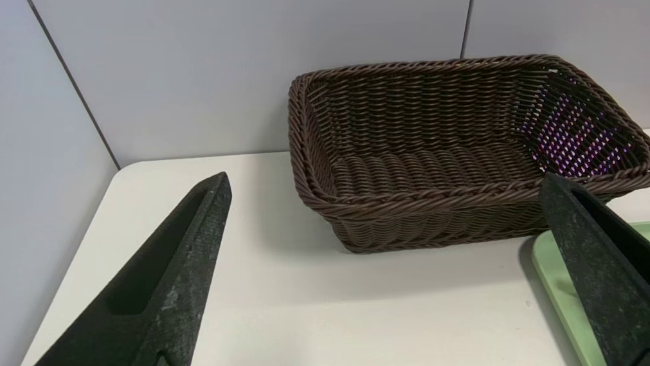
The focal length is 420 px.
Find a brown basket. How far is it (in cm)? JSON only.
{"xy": [454, 199], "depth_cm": 30.0}
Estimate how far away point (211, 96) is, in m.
0.45
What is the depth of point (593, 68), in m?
0.46
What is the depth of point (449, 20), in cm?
41.1
